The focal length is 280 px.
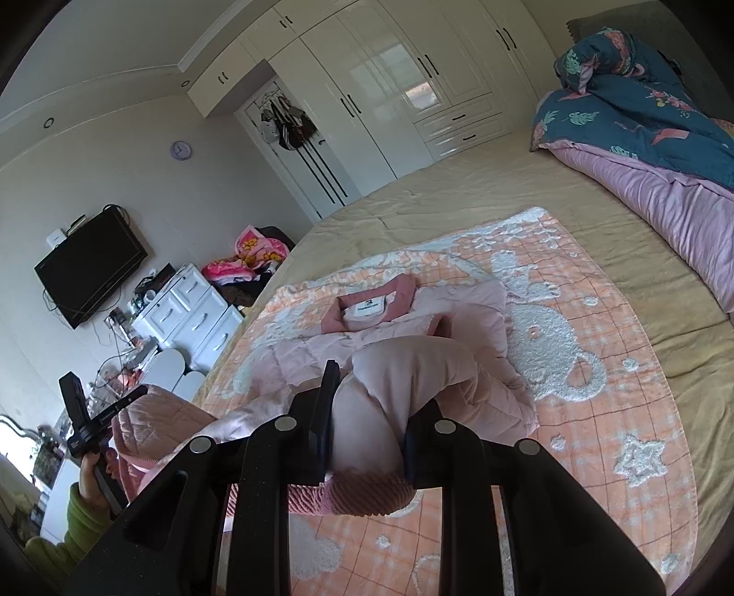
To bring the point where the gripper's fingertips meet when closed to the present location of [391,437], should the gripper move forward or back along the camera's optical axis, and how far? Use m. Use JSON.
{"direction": "back", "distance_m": 0.050}

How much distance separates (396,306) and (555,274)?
0.306 m

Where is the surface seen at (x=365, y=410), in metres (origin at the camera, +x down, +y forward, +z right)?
(0.035, 0.085, 0.000)

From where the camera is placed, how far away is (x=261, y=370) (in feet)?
1.886

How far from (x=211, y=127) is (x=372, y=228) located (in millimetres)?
2714

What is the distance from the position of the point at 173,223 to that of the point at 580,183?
2.540m

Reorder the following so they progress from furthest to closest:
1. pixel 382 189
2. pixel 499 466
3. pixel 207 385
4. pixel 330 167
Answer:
pixel 330 167 > pixel 382 189 > pixel 207 385 > pixel 499 466

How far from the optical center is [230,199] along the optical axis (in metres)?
2.477

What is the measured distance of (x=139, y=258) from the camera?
145.5 cm

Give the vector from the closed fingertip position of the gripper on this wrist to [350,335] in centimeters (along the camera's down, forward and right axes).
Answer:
(2.4, 35.8, -2.7)

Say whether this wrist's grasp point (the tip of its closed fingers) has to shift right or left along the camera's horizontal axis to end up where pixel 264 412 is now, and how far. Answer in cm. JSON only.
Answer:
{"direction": "left", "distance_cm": 6.7}

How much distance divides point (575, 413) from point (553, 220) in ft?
1.512

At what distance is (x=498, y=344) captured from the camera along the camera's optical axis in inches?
13.37

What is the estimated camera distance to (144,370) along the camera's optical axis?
1216 millimetres

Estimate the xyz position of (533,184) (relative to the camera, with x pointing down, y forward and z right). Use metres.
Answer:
(-0.357, 0.701, 0.519)

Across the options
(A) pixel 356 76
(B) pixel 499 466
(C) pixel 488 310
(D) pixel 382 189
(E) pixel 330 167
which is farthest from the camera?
(E) pixel 330 167

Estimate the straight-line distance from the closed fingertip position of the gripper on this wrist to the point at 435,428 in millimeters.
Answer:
59

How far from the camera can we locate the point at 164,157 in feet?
5.963

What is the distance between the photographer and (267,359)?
1.931ft

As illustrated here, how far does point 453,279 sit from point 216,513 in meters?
0.571

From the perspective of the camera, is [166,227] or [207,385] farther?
[166,227]

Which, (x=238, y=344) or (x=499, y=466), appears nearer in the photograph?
(x=499, y=466)

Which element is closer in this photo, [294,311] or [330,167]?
[294,311]

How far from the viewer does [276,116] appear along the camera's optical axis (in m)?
2.656

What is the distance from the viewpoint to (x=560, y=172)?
0.668m

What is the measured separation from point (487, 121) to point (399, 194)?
4.889 ft

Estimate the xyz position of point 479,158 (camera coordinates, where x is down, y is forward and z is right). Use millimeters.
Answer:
(-703, 1180, 564)
